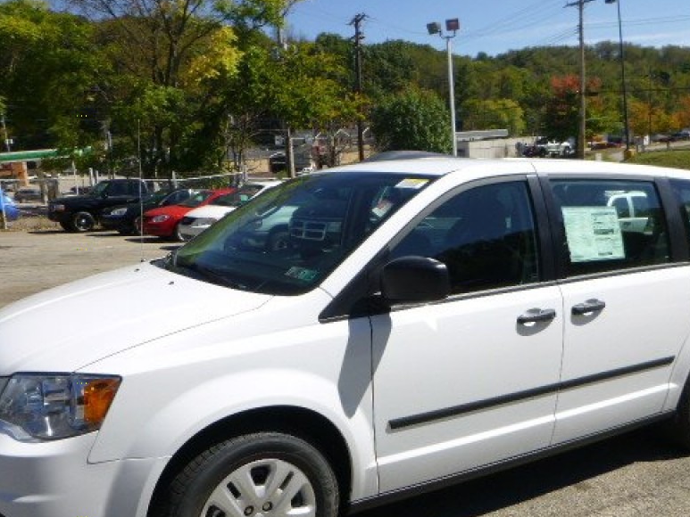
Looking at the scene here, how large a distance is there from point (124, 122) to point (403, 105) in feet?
114

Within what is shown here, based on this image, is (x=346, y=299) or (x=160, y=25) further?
(x=160, y=25)

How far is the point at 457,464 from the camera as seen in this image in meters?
3.46

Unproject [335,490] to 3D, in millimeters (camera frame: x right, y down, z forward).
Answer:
(-40, 942, 3123)

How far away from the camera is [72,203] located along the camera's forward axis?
23.5 meters

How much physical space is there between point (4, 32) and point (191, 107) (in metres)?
7.36

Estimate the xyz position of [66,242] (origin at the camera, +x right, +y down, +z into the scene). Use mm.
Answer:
(-7103, -417, 19927)

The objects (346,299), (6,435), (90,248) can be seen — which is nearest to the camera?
(6,435)

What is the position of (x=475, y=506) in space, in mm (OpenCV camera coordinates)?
(669, 1276, 3943)

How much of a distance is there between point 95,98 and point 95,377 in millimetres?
29956

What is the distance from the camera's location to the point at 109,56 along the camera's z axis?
30548 millimetres

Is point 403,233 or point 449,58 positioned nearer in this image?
point 403,233

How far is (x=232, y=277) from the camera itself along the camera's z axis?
343 cm

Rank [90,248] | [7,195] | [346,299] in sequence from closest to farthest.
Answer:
[346,299]
[90,248]
[7,195]

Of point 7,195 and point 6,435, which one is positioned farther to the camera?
point 7,195

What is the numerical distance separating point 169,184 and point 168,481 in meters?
25.4

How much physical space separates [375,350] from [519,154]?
7328 cm

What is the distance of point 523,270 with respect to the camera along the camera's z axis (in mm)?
3692

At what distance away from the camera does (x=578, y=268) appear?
386cm

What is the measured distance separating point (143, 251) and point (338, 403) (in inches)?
574

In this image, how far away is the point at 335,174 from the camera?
163 inches

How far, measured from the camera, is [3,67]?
2831 cm

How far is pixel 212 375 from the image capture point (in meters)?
2.83
